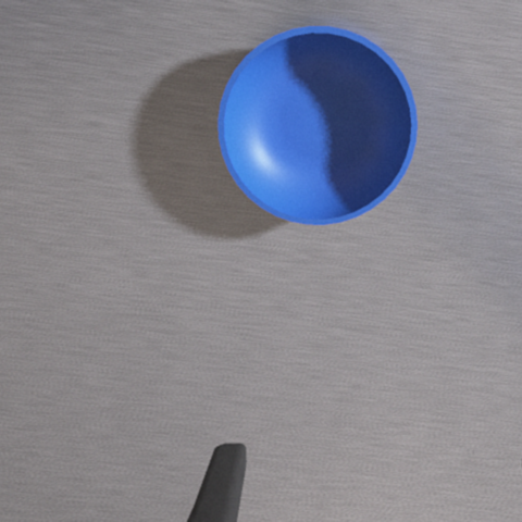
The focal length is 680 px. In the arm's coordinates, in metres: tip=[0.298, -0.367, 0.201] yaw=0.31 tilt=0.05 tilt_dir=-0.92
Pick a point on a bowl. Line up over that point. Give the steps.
Bowl: pixel (318, 125)
Spot straight below the gripper: (330, 116)
Error right in the image ≈ -0.006 m
Error up in the image ≈ -0.004 m
Image right, in the arm's axes = (cos(yaw), sin(yaw)) = (cos(0.31), sin(0.31)) = (0.952, 0.305)
Image up, in the arm's axes = (-sin(yaw), cos(yaw)) = (-0.305, 0.952)
Move = error right · image right + error up · image up = -0.006 · (0.952, 0.305) + (-0.004) · (-0.305, 0.952) = (-0.004, -0.006) m
Goal = tip + move = (0.298, -0.367) + (-0.004, -0.006) = (0.294, -0.373) m
Distance to move = √((-0.004)² + (-0.006)²) = 0.007 m
Lined up already (within 0.02 m)? 0.007 < 0.02, so yes
